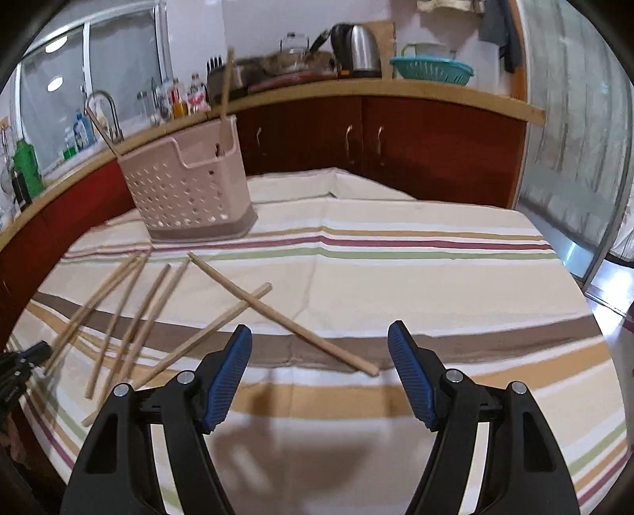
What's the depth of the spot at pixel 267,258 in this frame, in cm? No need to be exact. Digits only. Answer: 25
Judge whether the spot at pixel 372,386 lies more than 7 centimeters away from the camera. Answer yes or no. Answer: Yes
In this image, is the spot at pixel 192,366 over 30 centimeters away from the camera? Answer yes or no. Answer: No
